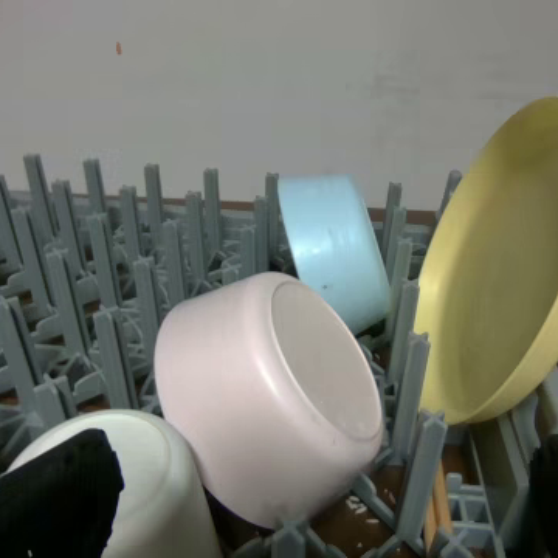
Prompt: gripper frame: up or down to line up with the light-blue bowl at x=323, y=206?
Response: Down.

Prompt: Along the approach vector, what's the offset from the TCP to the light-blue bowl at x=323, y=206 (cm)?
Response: Approx. 22.3cm.

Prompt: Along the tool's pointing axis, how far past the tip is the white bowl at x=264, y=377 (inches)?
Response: Approx. 3.3in.

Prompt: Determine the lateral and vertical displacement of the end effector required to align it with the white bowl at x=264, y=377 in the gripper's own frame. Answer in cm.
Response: 2.2cm left, 4.5cm down.

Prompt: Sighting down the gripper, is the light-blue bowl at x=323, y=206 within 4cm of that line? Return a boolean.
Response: True

